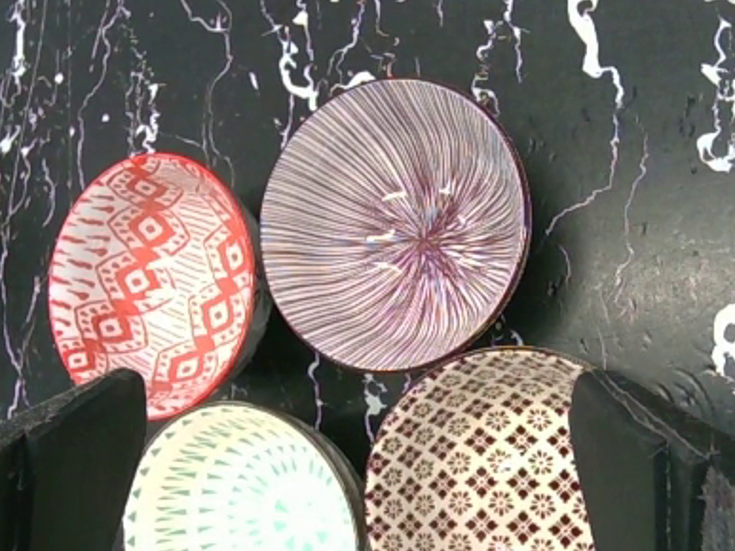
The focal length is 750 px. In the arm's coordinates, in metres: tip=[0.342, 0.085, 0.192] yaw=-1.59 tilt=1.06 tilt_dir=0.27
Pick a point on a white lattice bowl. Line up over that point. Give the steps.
White lattice bowl: pixel (242, 525)
Going straight down, the gripper lands at: (539, 384)
Gap right in the picture ≈ -0.149 m
Gap up in the picture ≈ -0.066 m
Picture right, in the arm's axes = (cos(yaw), sin(yaw)) = (cos(-1.59), sin(-1.59)) = (-0.019, -1.000)
Picture up, in the arm's axes = (-sin(yaw), cos(yaw)) = (1.000, -0.019)
Move = gap right * picture right + gap up * picture up = -0.149 * (-0.019, -1.000) + (-0.066) * (1.000, -0.019) = (-0.063, 0.150) m
Target = tip + move = (0.342, 0.085) + (-0.063, 0.150) = (0.279, 0.235) m
Distance to move = sqrt((-0.063)^2 + 0.150^2) = 0.163 m
Lined up before the move (within 0.02 m)? 0.163 >= 0.02, so no
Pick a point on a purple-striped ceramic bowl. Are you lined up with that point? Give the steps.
Purple-striped ceramic bowl: pixel (394, 208)
Going straight down, the gripper lands at: (539, 384)
Gap right in the picture ≈ -0.067 m
Gap up in the picture ≈ 0.077 m
Picture right, in the arm's axes = (cos(yaw), sin(yaw)) = (cos(-1.59), sin(-1.59)) = (-0.019, -1.000)
Picture up, in the arm's axes = (-sin(yaw), cos(yaw)) = (1.000, -0.019)
Move = gap right * picture right + gap up * picture up = -0.067 * (-0.019, -1.000) + 0.077 * (1.000, -0.019) = (0.078, 0.066) m
Target = tip + move = (0.342, 0.085) + (0.078, 0.066) = (0.420, 0.151) m
Distance to move = sqrt(0.078^2 + 0.066^2) = 0.102 m
Lined up (within 0.02 m)? 0.102 >= 0.02, so no
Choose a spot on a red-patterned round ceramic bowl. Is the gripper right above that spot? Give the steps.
Red-patterned round ceramic bowl: pixel (158, 293)
Going straight down, the gripper lands at: (539, 384)
Gap right in the picture ≈ -0.200 m
Gap up in the picture ≈ 0.046 m
Picture right, in the arm's axes = (cos(yaw), sin(yaw)) = (cos(-1.59), sin(-1.59)) = (-0.019, -1.000)
Picture up, in the arm's axes = (-sin(yaw), cos(yaw)) = (1.000, -0.019)
Move = gap right * picture right + gap up * picture up = -0.200 * (-0.019, -1.000) + 0.046 * (1.000, -0.019) = (0.050, 0.199) m
Target = tip + move = (0.342, 0.085) + (0.050, 0.199) = (0.392, 0.284) m
Distance to move = sqrt(0.050^2 + 0.199^2) = 0.205 m
Lined up (within 0.02 m)? 0.205 >= 0.02, so no
